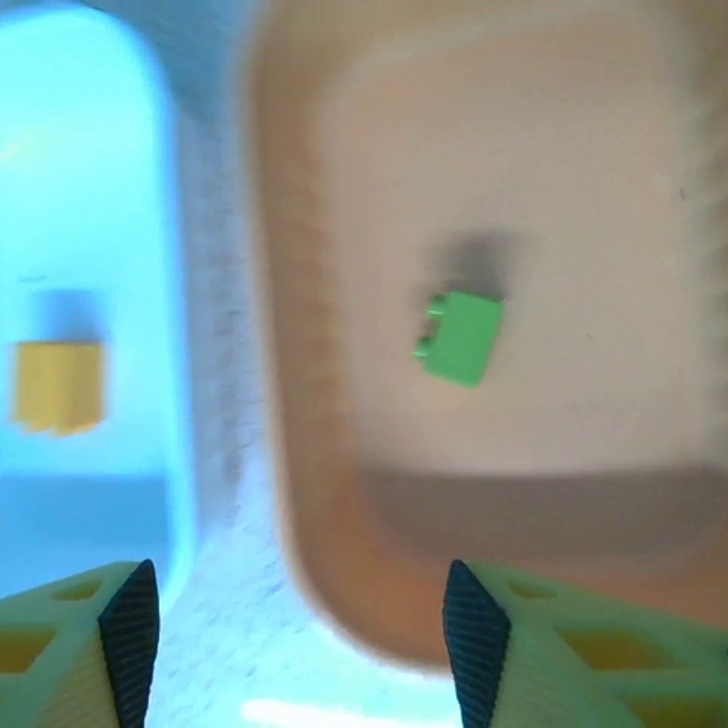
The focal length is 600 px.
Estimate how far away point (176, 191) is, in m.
0.210
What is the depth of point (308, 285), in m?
0.249
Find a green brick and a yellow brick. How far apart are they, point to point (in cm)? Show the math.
Green brick: pixel (460, 338), depth ≈ 20.9 cm
Yellow brick: pixel (58, 387), depth ≈ 26.6 cm
Gap in the image plane ≈ 16.5 cm
Depth gap = 26.6 - 20.9 = 5.7 cm
Distance = sqrt(gap in the image plane^2 + depth gap^2) = sqrt(16.5^2 + 5.7^2) = 17.5 cm
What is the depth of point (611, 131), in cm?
21.9
